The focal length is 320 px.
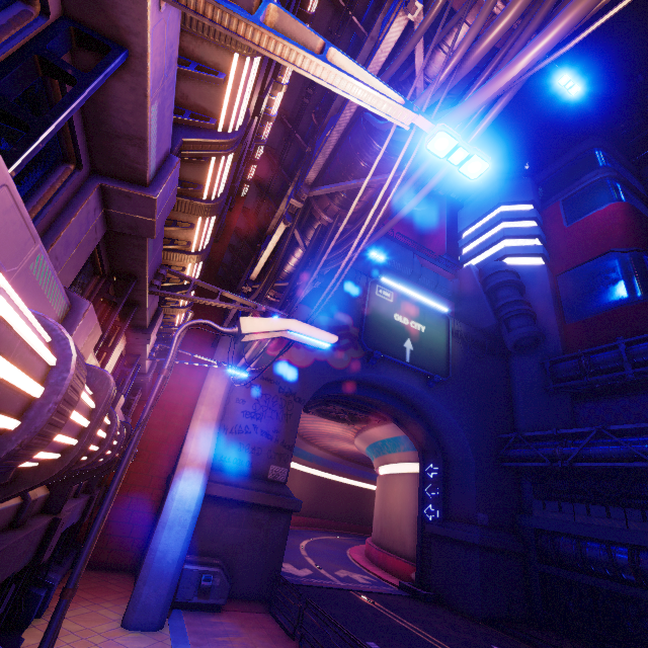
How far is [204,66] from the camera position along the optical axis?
404 centimetres

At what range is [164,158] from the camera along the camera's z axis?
4.04 m

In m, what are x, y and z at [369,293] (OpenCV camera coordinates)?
(3.11, -2.13, 22.34)

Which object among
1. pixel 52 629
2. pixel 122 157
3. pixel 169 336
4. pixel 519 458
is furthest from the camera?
pixel 519 458

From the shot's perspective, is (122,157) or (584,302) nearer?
(122,157)

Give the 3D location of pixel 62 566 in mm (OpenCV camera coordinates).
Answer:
(-8804, 8157, 10898)

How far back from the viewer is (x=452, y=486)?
23125 millimetres

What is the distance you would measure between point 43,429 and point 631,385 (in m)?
31.1

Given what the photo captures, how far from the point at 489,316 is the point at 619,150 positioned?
43.4m

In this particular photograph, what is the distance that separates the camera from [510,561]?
66.3ft

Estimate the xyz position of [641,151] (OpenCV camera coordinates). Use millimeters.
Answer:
(46719, -25408, 47688)

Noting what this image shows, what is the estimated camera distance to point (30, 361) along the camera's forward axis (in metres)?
1.44

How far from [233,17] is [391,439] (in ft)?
103

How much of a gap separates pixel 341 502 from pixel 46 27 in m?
66.7

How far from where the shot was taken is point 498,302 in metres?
26.6

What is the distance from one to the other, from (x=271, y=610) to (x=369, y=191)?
15.8 metres

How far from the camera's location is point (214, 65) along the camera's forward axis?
4.06 m

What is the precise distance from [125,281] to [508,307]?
26992 mm

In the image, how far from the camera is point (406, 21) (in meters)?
4.96

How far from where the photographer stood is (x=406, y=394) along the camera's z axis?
2353cm

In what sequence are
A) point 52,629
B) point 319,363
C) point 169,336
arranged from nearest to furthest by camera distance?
point 52,629
point 169,336
point 319,363

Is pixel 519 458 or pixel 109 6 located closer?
pixel 109 6

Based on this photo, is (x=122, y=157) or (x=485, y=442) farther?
(x=485, y=442)
